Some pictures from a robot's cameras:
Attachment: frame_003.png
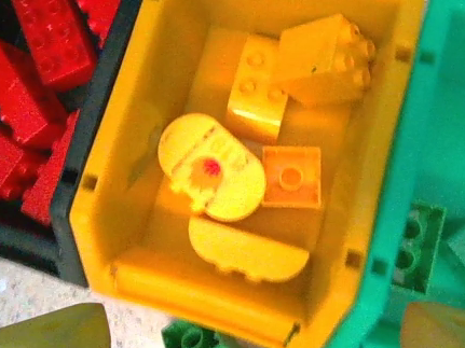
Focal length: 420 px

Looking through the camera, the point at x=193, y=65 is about 25.2 cm away.
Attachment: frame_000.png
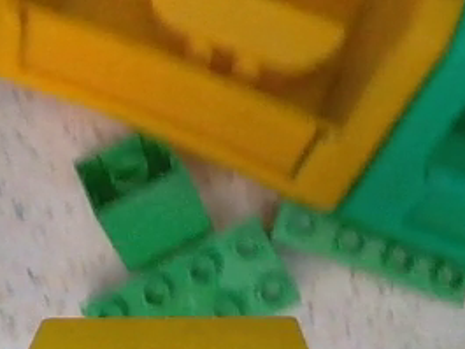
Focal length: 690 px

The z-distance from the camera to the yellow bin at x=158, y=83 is 20.0 cm.
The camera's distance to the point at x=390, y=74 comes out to 17.8 cm.
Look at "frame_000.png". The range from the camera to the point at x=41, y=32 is 19.6 cm.
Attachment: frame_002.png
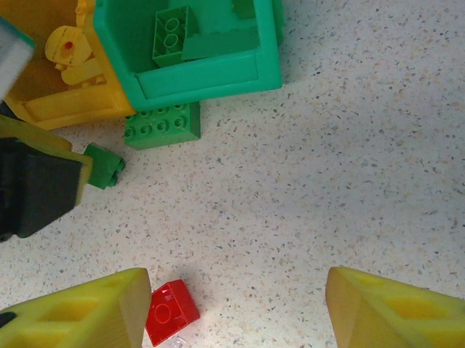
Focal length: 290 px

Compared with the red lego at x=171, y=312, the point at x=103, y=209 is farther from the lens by 6.5 cm.
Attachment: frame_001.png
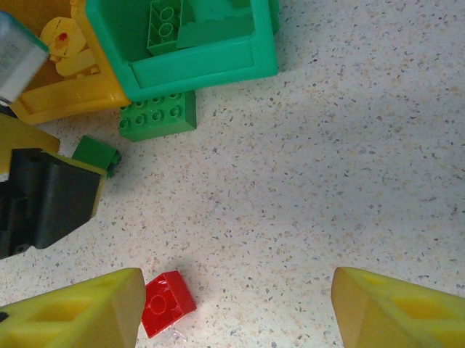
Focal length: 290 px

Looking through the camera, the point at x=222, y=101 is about 23.4 cm away.
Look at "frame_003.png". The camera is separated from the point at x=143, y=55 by 18.6 cm.
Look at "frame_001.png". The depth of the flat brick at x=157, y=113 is 22.8 cm.
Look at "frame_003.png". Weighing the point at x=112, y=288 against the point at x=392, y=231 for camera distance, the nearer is the point at x=392, y=231.
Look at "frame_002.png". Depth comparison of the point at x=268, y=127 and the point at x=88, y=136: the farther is the point at x=88, y=136.
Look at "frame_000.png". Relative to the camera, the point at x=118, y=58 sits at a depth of 19.7 cm.
